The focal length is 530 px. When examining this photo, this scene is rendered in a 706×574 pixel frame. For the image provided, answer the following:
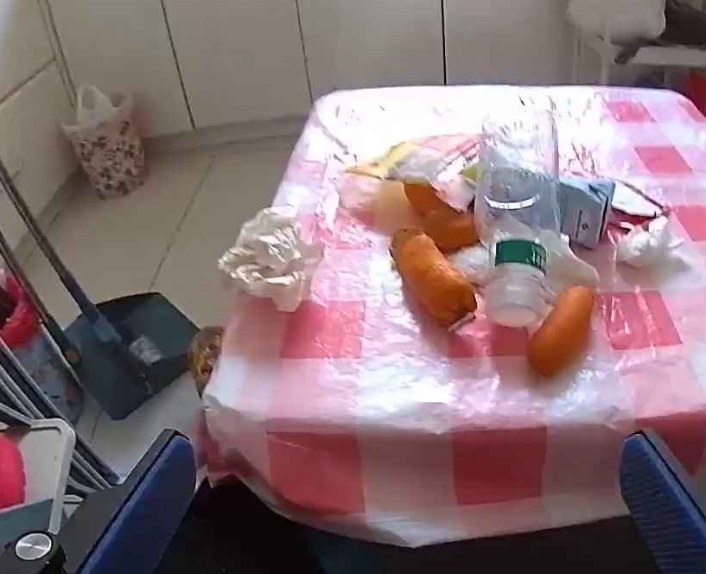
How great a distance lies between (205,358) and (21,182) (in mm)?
857

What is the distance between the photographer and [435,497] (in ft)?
0.974

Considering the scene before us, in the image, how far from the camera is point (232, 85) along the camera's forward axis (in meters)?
1.378

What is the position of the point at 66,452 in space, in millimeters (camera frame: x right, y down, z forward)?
(-265, 149, 420)

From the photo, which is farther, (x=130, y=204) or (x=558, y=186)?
(x=130, y=204)

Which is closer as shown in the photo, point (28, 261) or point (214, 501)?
point (214, 501)

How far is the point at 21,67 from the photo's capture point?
1139 millimetres

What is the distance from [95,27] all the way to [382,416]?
56.62 inches

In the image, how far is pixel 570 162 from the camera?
1.616 ft

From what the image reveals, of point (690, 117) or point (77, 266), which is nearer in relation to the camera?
point (690, 117)

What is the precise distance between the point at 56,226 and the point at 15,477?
3.904 feet

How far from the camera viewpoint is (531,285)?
1.065 ft

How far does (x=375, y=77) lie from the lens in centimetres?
134.6

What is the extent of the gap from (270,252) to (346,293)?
0.063 metres

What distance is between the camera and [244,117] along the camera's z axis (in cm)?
144.7

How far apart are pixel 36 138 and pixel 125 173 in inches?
11.25

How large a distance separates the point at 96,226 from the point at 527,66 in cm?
121.9

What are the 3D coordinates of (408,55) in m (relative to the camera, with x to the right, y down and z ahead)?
(0.135, -0.602, 1.291)

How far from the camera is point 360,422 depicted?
0.301 meters

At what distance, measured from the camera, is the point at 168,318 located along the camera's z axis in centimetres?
100.8

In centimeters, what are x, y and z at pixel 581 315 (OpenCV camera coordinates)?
(14.4, 1.8, 31.6)

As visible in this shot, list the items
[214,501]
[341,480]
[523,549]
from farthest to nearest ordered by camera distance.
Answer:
[523,549] → [214,501] → [341,480]

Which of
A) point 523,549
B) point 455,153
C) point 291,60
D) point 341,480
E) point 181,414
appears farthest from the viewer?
point 291,60
